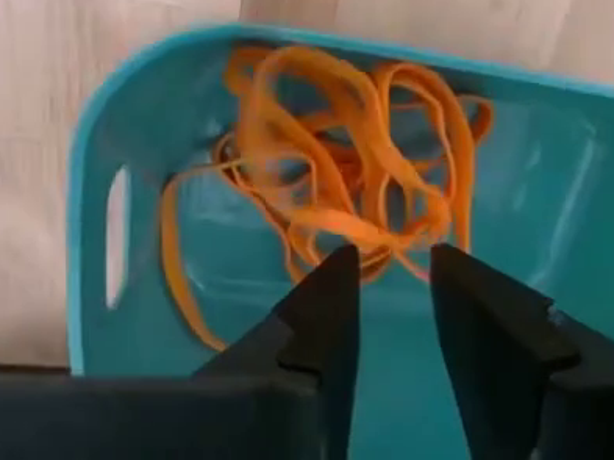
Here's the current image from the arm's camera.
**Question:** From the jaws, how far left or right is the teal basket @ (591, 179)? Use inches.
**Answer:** right: 2.8

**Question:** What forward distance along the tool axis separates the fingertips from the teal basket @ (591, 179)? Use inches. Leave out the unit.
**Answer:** 2.4

